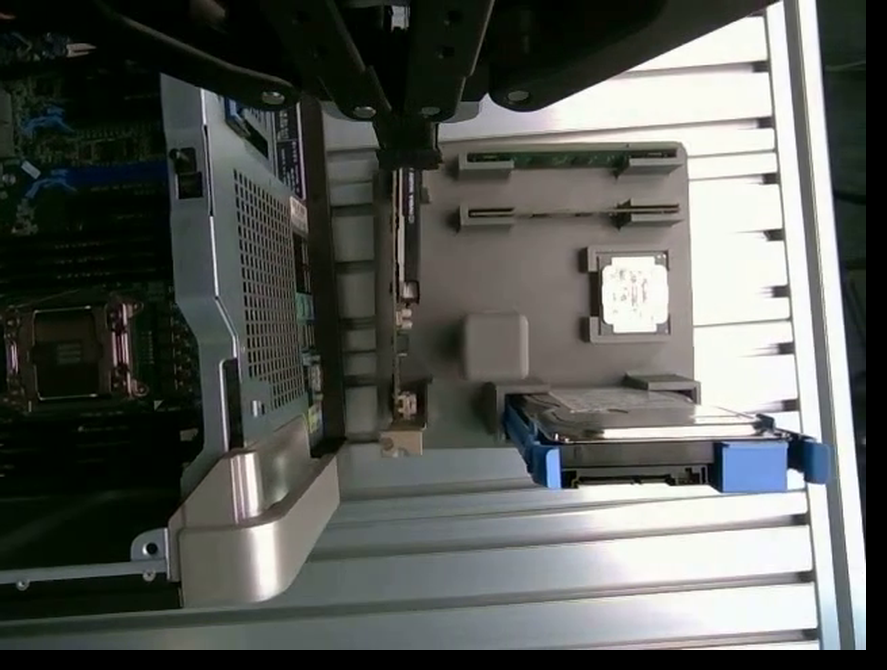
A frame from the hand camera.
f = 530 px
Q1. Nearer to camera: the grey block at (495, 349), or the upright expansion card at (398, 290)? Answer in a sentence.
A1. The grey block is closer.

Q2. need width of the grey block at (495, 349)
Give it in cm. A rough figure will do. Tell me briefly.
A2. Somewhere near 3 cm.

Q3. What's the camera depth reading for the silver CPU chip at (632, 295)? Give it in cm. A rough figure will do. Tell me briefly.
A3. About 35 cm.

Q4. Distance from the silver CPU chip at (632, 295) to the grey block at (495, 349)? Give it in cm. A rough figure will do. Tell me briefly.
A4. Close to 16 cm.

